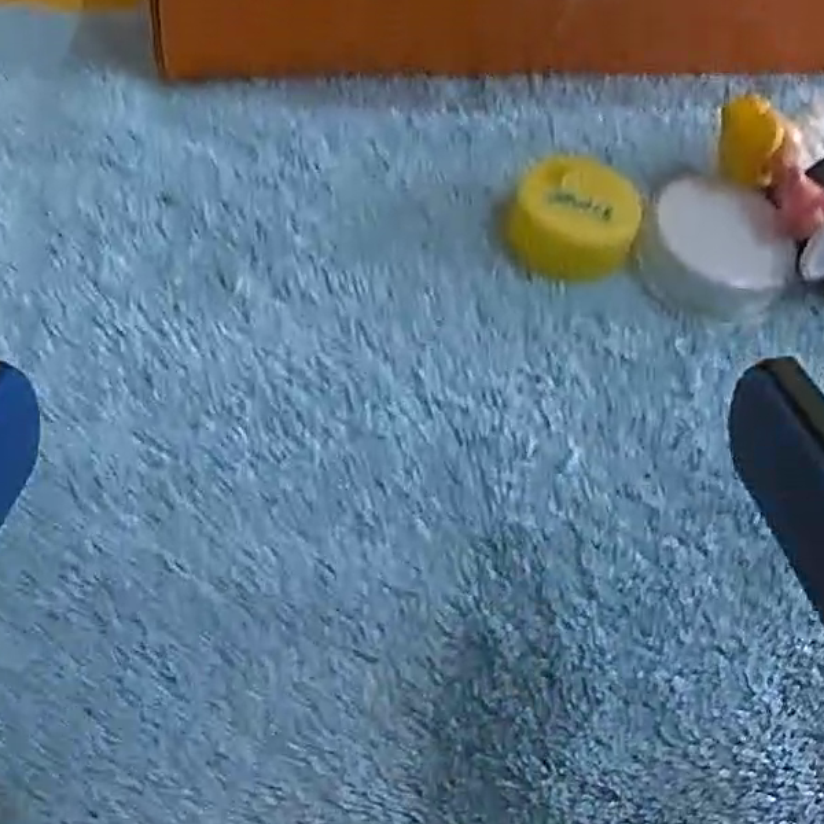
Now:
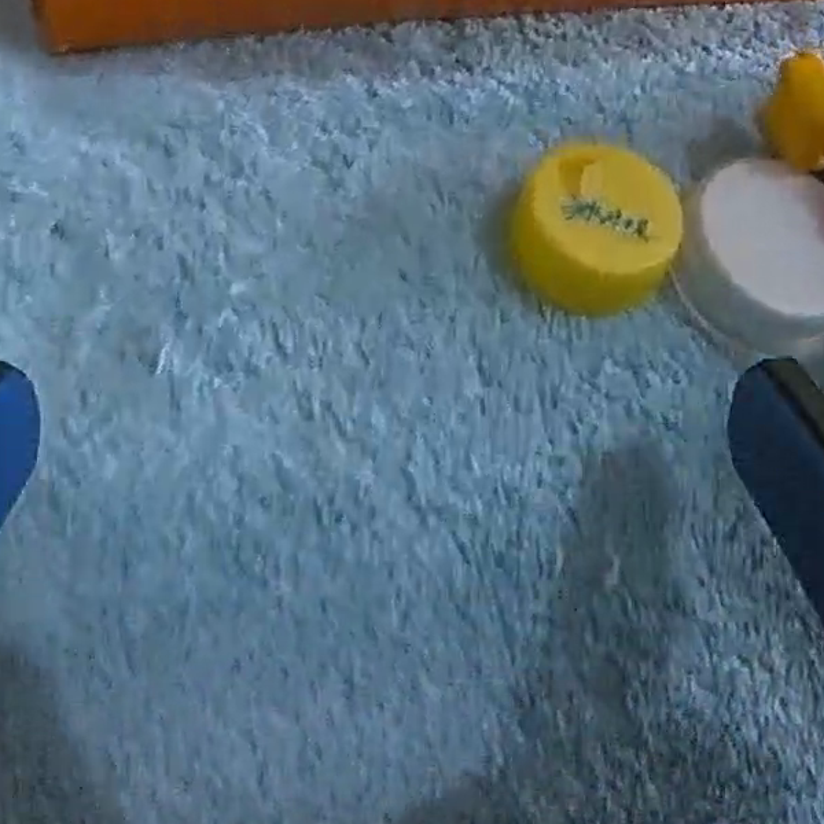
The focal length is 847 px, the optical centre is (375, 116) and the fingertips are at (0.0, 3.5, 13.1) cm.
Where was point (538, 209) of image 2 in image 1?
[527, 196]
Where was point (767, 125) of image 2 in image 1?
[722, 159]
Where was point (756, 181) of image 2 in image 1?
[707, 194]
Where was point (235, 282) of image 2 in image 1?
[298, 239]
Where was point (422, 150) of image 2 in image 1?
[444, 162]
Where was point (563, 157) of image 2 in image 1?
[550, 164]
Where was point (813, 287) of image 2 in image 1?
[745, 271]
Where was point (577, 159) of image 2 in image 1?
[560, 166]
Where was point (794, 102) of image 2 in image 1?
[735, 132]
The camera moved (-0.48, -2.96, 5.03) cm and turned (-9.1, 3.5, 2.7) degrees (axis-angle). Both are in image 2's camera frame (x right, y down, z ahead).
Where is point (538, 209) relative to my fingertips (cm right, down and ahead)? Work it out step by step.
Same point in image 1: (527, 196)
Lens distortion: small
Without the rotation = (527, 196) rotated by (9.1, -3.5, -2.7) degrees = (474, 55)
Shift in y = 55 - 209 = -154 px
Pixels from centre = 55 - 116 = -61 px
Depth = (focal length * move down - pixels from centre * move ahead) / shift = (847 * (-2.96) - (-61) * 5.03) / (-154) = (-2507.12 - (-306.83)) / (-154) = -2200.29 / (-154) = 14.3 cm
Right of the camera = (x - centre x) * depth / focal length = (538 - 375) * 14.3 / 847 = 2.8 cm
Down from the camera = (y - centre y) * depth / focal length = (209 - 116) * 14.3 / 847 = 1.6 cm
Offset = (right, down, depth) - fingertips = (2.8, 1.6, 14.3) - (0.0, 3.5, 13.1) = (2.8, -1.9, 1.2) cm
If I closed now, would that point be between the fingertips? no
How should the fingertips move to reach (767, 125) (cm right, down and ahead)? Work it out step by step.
Same point in image 1: (722, 159)
Lens distortion: large, but it has little effect on this depth
Without the rotation = (722, 159) rotated by (9.1, -3.5, -2.7) degrees = (663, 10)
Shift in y = 10 - 125 = -115 px
Pixels from centre = 10 - 116 = -106 px
Depth = (focal length * move down - pixels from centre * move ahead) / shift = (847 * (-2.96) - (-106) * 5.03) / (-115) = (-2507.12 - (-533.18)) / (-115) = -1973.94 / (-115) = 17.2 cm
Right of the camera ~ 8.6 cm
Down from the camera ~ 0.2 cm
Offset = (right, down, depth) - fingertips = (8.6, 0.2, 17.2) - (0.0, 3.5, 13.1) = (8.6, -3.3, 4.1) cm
If I closed now, would that point be between the fingertips? no
